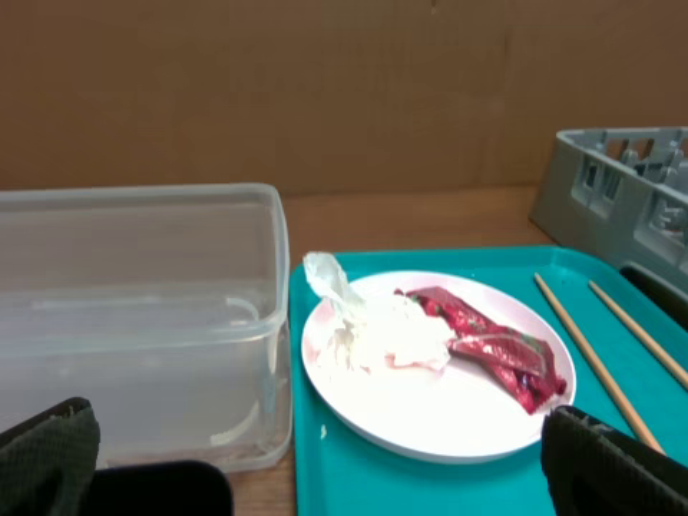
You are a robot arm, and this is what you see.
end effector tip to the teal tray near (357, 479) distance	19.1 centimetres.
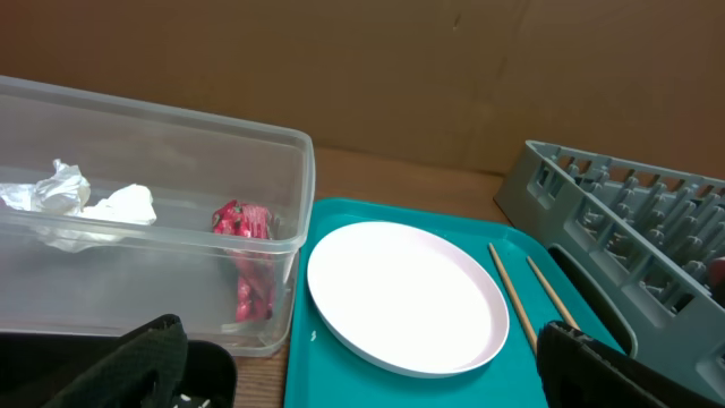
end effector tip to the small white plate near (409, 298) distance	25.7 centimetres.
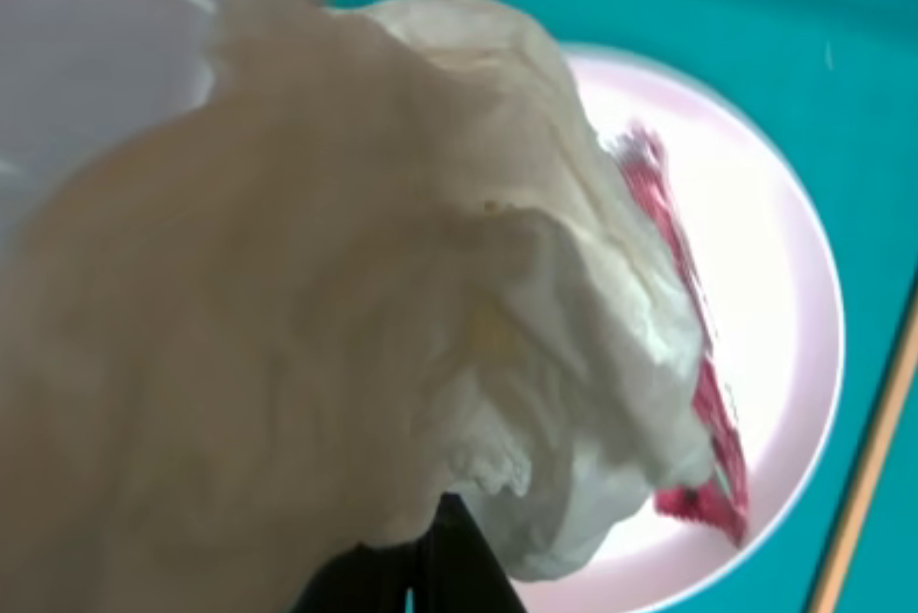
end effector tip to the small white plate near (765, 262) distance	20.6 centimetres.
